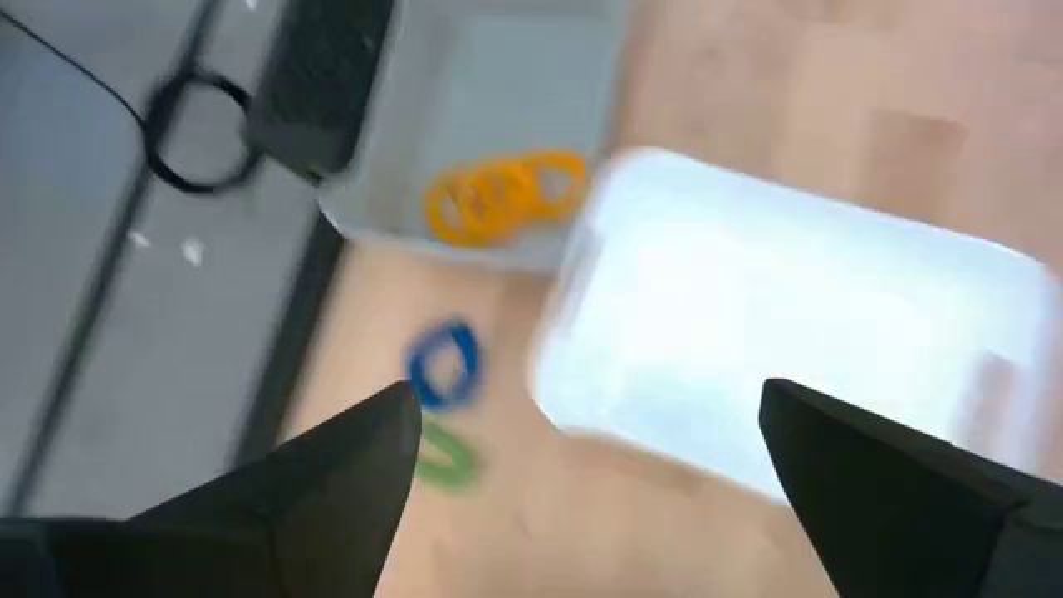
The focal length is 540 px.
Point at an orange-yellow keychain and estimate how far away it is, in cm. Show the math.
Pixel: (502, 191)
Opposite edges: (423, 214), (585, 185)
Apparent span = √((585 − 423)² + (214 − 185)²) = 165 px
Actual span ≈ 10.4 cm
Distance = focal length × actual span ÷ apparent span = 540 × 10.4 ÷ 165 = 34.0 cm
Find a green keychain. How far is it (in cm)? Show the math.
Pixel: (440, 457)
Opposite edges: (443, 488), (452, 434)
Apparent span = √((452 − 443)² + (488 − 434)²) = 55 px
Actual span ≈ 3.1 cm
Distance = focal length × actual span ÷ apparent span = 540 × 3.1 ÷ 55 = 30.4 cm
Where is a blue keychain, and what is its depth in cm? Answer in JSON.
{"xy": [444, 364], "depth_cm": 32.7}
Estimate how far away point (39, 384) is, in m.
0.385
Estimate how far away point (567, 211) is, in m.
0.329
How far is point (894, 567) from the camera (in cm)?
7.2
